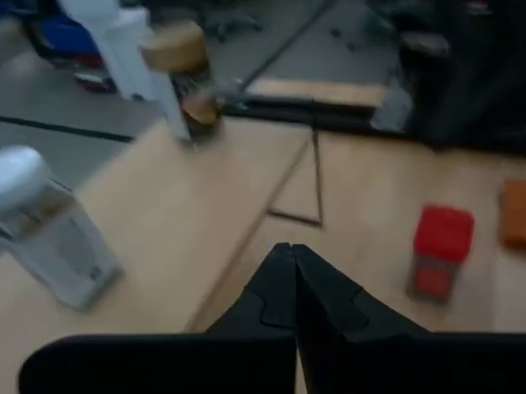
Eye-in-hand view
Which direction, left or right, aligns the end effector with the white-lidded jar located at (30,211)? Answer: left
If the gripper moves 1.8 inches in the direction it points, is it still short of the white-lidded jar located at (30,211), or not? Answer: yes
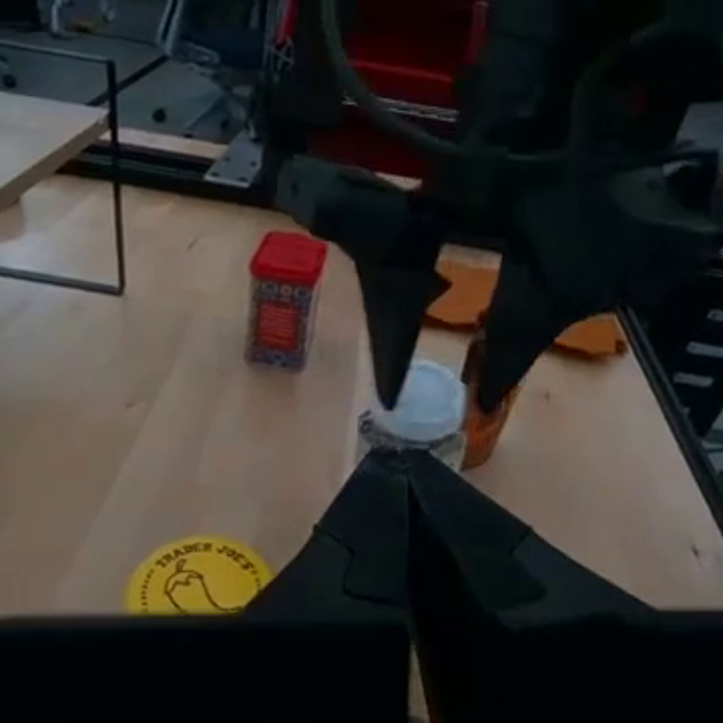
Which direction, left or right, aligns the end effector with the white-lidded jar located at (418,424)? Answer: right
If the gripper moves 10 inches in the direction it points, is it still short of the white-lidded jar located at (418,424), or not? Answer: no
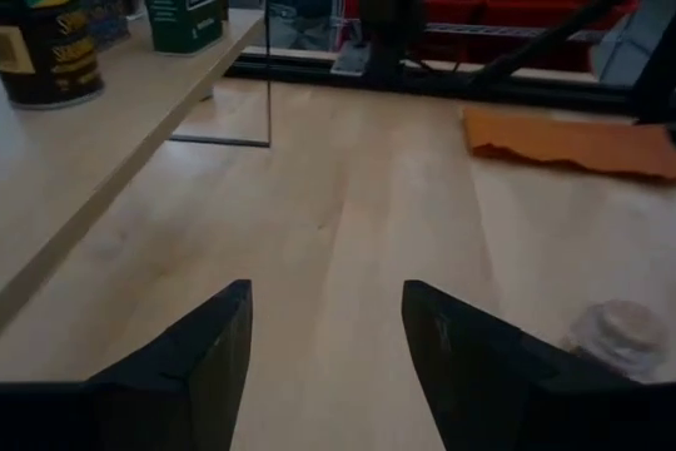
Which direction, left or right, aligns the end effector with the green-lidded spice jar located at (34,30)? Answer: left
If the gripper moves 3 inches in the direction it points, is it still short of the green-lidded spice jar located at (34,30), or not? Answer: yes
